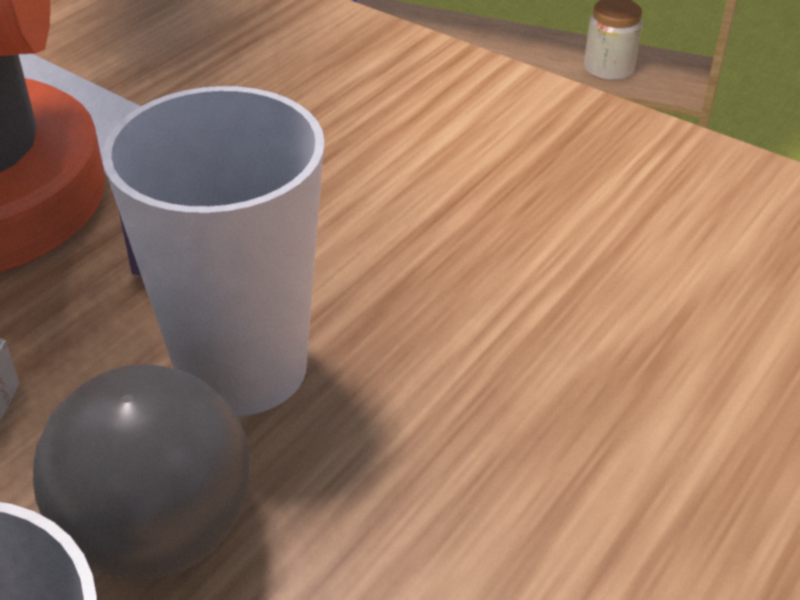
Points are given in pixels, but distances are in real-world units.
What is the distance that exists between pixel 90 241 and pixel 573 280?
22.8 centimetres

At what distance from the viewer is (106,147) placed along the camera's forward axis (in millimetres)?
386

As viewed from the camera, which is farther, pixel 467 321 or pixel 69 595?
pixel 467 321

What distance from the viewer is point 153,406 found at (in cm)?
35.2

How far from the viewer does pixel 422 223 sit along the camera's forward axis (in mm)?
536

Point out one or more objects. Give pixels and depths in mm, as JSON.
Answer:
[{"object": "ball", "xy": [143, 470], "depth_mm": 342}]

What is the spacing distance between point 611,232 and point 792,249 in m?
0.085

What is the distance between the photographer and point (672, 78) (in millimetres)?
1686

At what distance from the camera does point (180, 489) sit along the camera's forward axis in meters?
0.346

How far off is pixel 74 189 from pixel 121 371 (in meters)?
0.171

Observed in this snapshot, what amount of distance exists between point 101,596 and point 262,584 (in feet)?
0.182

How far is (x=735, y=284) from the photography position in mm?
505

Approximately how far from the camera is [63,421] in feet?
1.164

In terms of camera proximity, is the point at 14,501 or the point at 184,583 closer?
the point at 184,583

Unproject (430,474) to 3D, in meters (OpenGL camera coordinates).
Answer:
(0.012, -0.067, -0.423)

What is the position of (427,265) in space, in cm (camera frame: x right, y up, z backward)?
(1.3, 1.6, -51.3)

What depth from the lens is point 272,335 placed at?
1.361 feet
